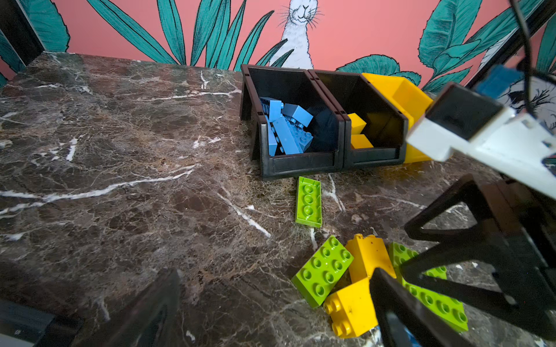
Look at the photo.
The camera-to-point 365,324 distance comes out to sixteen centimetres.
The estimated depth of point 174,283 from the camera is nine centimetres.
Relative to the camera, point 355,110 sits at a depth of forty centimetres.
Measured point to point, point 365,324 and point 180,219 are twenty centimetres apart.
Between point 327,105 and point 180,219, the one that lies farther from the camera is point 327,105.
